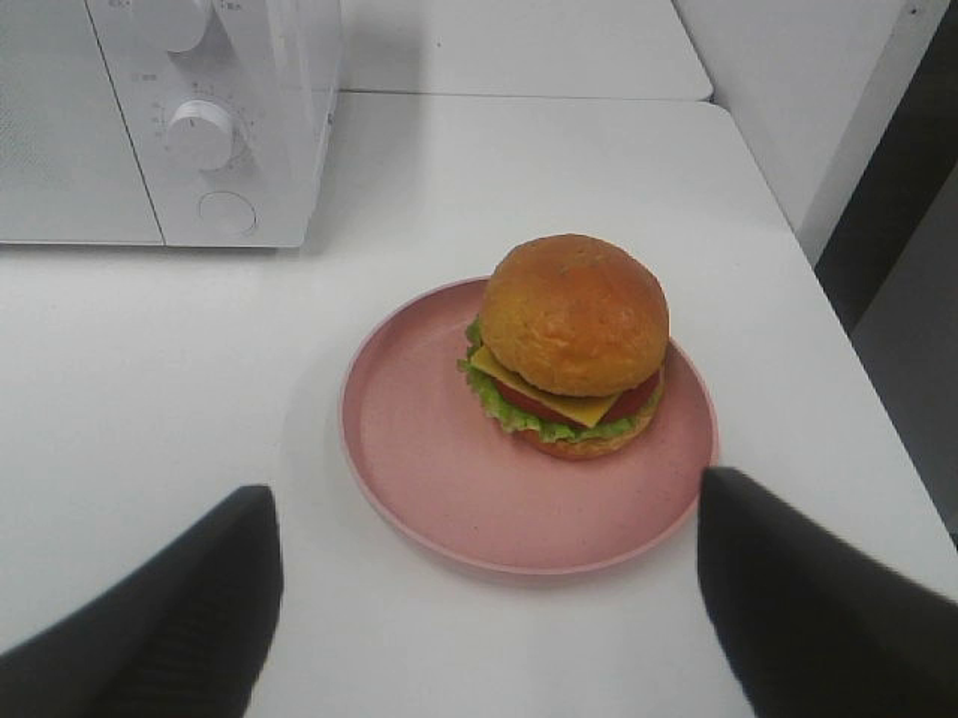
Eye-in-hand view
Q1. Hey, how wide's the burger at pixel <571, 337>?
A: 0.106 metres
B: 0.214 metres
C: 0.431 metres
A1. A

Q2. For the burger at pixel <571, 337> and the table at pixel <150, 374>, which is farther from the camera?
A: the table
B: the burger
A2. A

